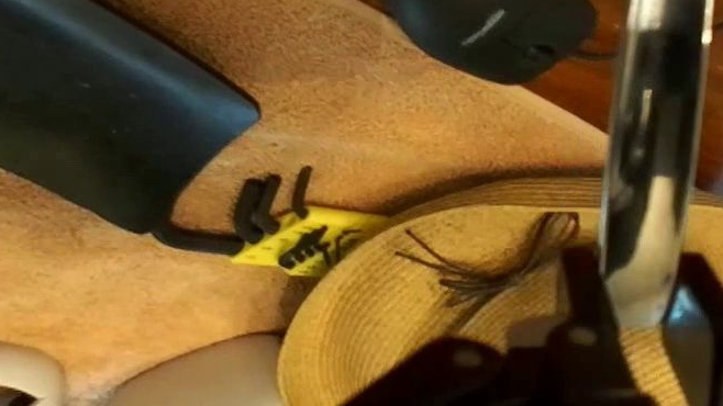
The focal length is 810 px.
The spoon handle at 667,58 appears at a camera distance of 14.8 centimeters.
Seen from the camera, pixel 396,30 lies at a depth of 34.3 centimeters.
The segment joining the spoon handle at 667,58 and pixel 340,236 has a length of 29.6 centimeters.
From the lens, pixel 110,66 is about 32.2 centimeters away.
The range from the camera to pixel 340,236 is 43.2 centimeters.
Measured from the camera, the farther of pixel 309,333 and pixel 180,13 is pixel 309,333.
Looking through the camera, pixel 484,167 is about 41.6 centimeters away.
